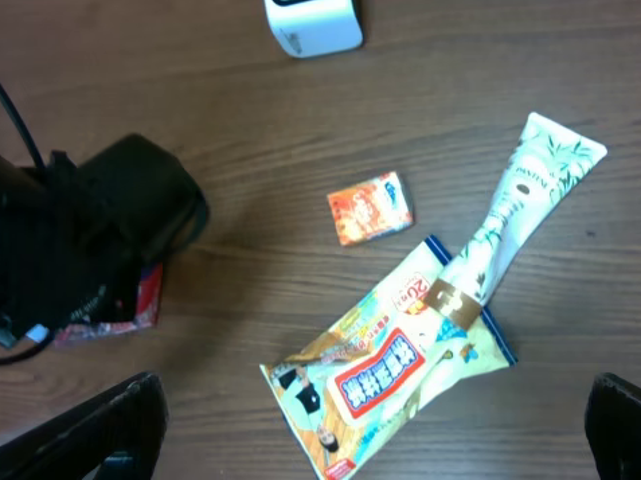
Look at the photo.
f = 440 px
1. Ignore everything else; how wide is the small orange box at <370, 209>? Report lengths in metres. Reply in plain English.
The small orange box at <370, 209> measures 0.073 metres across.
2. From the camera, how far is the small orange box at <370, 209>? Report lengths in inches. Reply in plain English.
Measured from the camera, the small orange box at <370, 209> is 16.5 inches away.
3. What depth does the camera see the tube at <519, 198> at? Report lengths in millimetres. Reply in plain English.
The depth of the tube at <519, 198> is 372 millimetres.
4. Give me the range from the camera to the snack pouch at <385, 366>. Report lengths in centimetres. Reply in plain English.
The depth of the snack pouch at <385, 366> is 39.6 centimetres.
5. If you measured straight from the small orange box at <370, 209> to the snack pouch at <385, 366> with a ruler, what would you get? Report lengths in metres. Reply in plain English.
The small orange box at <370, 209> and the snack pouch at <385, 366> sit about 0.147 metres from each other.
